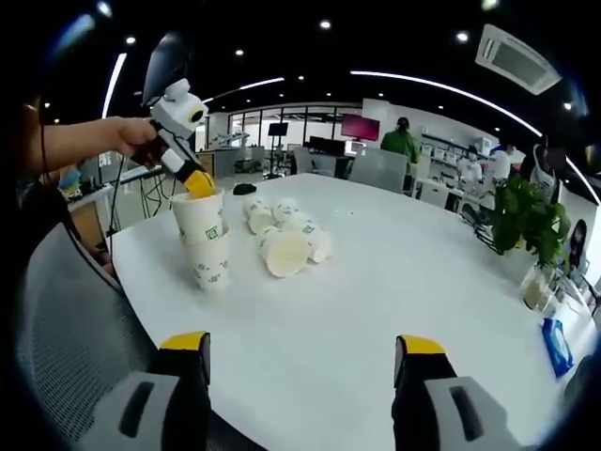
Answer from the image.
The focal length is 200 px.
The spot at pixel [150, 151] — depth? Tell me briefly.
0.21 m, roughly.

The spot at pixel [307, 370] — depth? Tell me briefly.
0.18 m, roughly.

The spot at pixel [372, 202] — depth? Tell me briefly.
0.79 m, roughly.

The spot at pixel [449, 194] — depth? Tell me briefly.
2.23 m, roughly.

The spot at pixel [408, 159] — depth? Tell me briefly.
1.99 m, roughly.

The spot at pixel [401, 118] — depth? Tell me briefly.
1.87 m, roughly.

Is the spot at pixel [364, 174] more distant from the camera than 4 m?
No.

